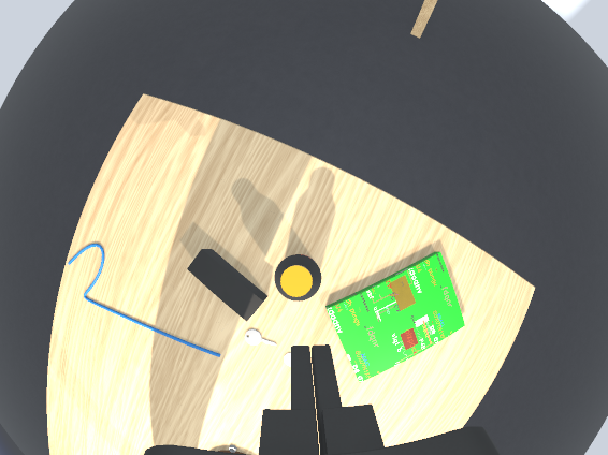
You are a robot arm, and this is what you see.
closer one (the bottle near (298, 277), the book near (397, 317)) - The bottle
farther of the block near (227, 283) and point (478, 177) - Point (478, 177)
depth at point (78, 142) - 54.5 in
